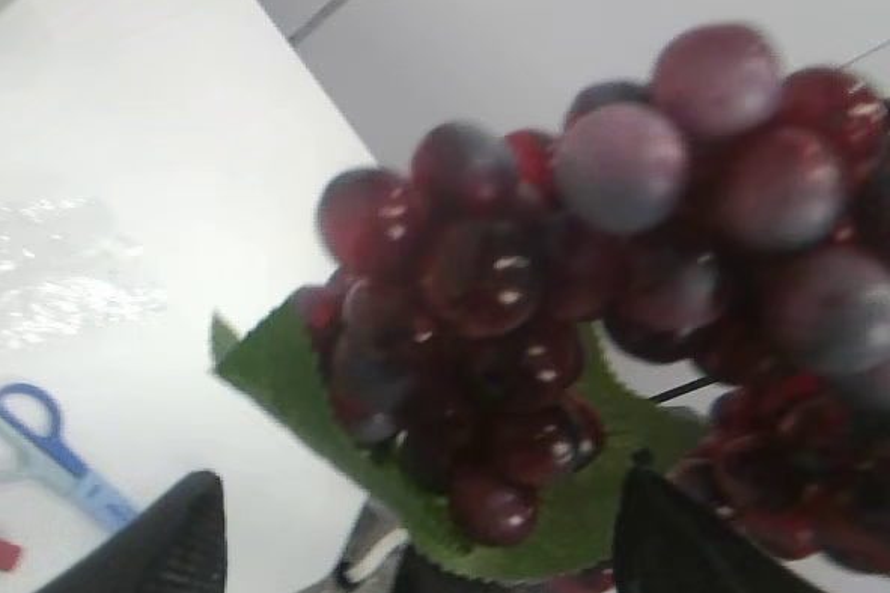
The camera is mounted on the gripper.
Question: Please estimate the fingertips' distance from the grape at column 717, row 77.
Answer: 0.081 m

